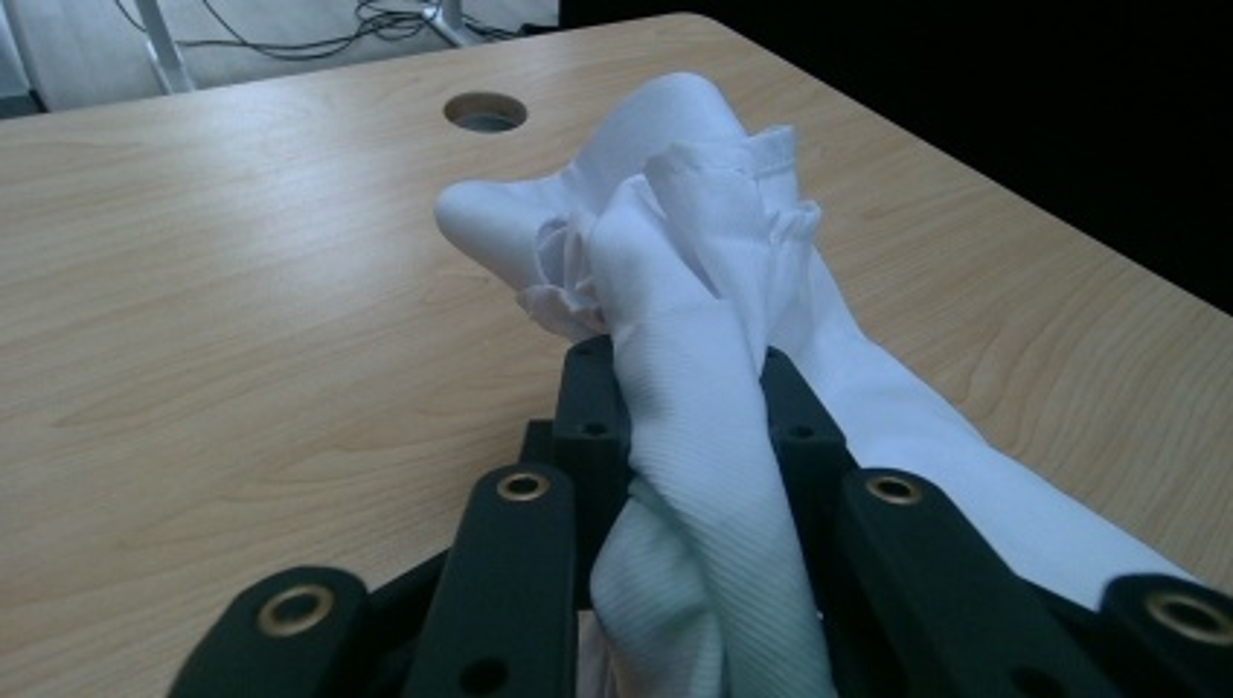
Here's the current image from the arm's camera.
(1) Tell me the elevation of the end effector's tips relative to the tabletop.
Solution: 0.105m
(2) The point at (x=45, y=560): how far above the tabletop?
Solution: 0.000m
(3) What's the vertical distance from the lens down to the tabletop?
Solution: 0.190m
